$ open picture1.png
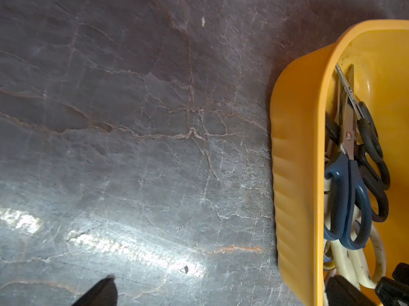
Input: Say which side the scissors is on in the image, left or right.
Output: Right.
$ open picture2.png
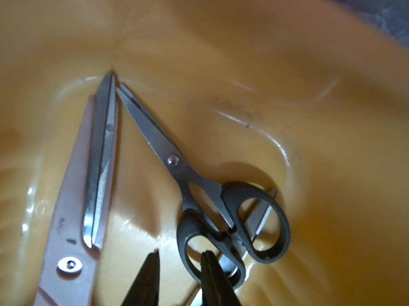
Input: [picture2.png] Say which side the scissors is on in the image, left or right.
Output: Left.
